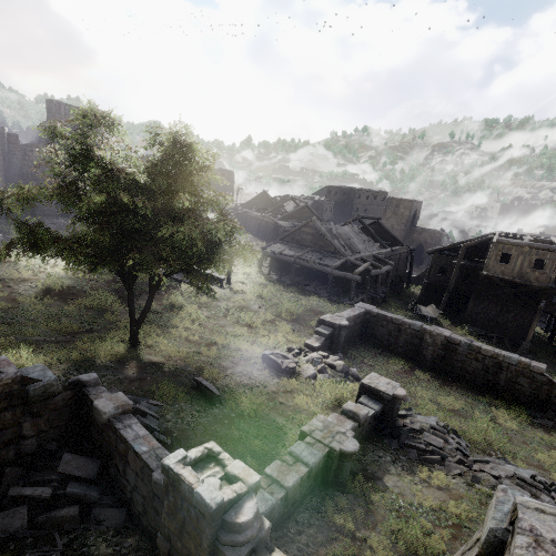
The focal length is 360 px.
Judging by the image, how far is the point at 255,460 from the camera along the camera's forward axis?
35.9ft

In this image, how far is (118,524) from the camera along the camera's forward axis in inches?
299

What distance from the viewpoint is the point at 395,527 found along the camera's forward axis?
9138 millimetres

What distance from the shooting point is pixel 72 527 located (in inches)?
283

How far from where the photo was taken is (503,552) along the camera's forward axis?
3274mm

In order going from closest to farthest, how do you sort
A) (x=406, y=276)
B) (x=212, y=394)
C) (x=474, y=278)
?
1. (x=212, y=394)
2. (x=474, y=278)
3. (x=406, y=276)

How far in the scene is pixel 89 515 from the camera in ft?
24.8

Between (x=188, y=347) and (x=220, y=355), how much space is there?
5.56 feet

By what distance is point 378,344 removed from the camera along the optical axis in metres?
24.6

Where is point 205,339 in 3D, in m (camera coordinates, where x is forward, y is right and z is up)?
(18.71, -3.93, -3.33)

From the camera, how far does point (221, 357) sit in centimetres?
1695

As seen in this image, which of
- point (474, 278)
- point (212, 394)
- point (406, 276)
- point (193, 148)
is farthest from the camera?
point (406, 276)

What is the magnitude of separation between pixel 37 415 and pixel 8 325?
32.2ft

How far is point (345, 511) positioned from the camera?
31.2 feet

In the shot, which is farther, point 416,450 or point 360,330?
point 360,330

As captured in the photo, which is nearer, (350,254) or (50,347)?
(50,347)

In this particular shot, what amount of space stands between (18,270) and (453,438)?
78.9 ft

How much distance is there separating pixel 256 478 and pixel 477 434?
43.8 ft

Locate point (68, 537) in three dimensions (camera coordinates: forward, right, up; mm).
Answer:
(6937, -4538, -5621)

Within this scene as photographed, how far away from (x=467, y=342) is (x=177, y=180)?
18.6m

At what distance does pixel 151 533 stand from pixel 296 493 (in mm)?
3742

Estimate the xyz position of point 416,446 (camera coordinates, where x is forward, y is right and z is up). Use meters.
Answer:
(13.49, 5.22, -6.43)

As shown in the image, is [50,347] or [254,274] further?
[254,274]
